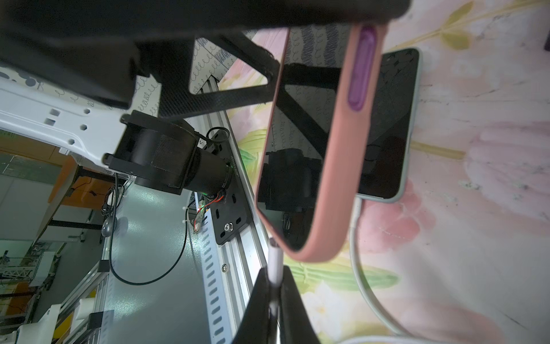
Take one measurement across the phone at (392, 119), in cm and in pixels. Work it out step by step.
Actual size ≈ 15.3 cm
Opposite edges: (379, 201), (405, 48)
Size in the image = √((405 − 379)² + (201 − 48)²) = 155 px
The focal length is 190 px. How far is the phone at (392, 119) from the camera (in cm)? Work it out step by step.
Depth = focal length × actual size ÷ size in the image = 190 × 15.3 ÷ 155 = 18.8 cm
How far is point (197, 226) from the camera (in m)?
0.338
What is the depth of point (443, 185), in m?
0.157
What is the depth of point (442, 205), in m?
0.153
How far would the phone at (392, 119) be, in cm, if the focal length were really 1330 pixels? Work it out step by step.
Depth = focal length × actual size ÷ size in the image = 1330 × 15.3 ÷ 155 = 131.3 cm
